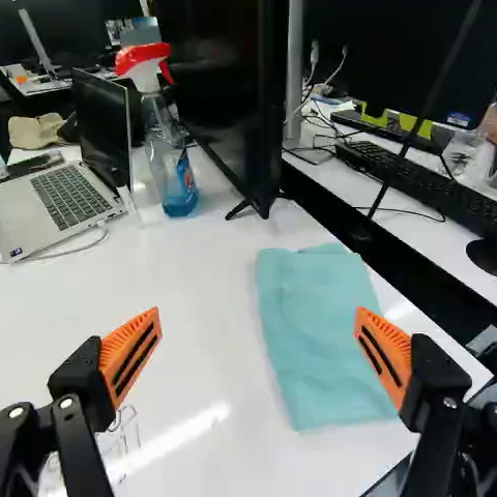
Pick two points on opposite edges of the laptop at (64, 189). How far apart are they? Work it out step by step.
Real span ≈ 34.2 cm
Opposite edges: (16, 260), (127, 98)
Span in the image = √((127 − 16)² + (260 − 98)²) = 196 px
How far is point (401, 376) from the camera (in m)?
0.121
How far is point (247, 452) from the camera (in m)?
0.242
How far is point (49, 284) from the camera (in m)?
0.393
